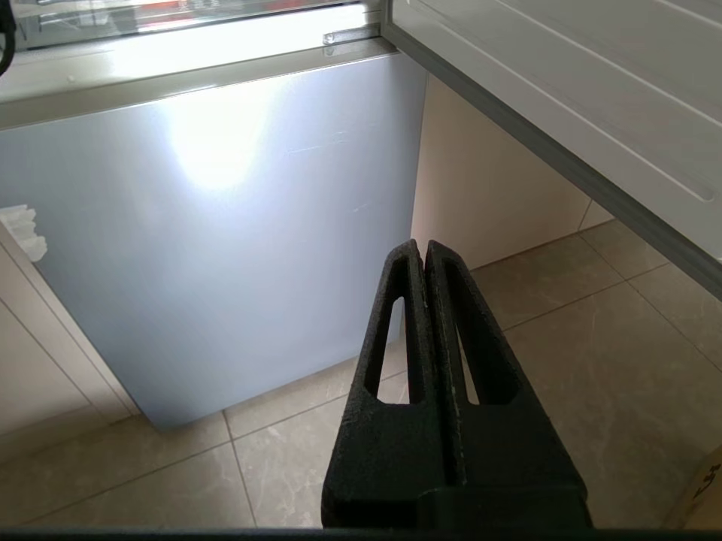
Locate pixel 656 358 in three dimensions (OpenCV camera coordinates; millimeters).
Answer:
(786, 235, 1247)

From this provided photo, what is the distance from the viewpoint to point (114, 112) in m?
0.595

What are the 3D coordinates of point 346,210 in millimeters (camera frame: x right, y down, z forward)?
(-25, -107, 864)

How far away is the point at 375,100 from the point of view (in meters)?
0.735

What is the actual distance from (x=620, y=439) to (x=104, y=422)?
3.887 ft

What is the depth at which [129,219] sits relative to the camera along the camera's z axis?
2.298 feet

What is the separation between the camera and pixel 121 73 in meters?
0.623

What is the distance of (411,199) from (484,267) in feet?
1.964

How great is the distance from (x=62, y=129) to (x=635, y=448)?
126.0cm

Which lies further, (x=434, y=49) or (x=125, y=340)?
(x=125, y=340)

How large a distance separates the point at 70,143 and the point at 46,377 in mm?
545

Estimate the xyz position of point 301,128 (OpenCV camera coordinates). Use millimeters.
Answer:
(-85, -208, 714)

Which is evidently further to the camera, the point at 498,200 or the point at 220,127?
the point at 498,200

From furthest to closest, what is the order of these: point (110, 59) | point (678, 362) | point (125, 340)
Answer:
point (678, 362) → point (125, 340) → point (110, 59)

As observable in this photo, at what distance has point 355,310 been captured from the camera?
108.5cm

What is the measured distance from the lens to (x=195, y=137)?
657 mm

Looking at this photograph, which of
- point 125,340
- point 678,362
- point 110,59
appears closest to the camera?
point 110,59

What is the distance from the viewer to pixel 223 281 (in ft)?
2.811

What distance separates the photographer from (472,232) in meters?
1.208

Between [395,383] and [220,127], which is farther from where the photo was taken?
[395,383]

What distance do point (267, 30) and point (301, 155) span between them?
177mm

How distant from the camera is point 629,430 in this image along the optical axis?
1122 mm

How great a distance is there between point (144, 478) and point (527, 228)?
1.101 m
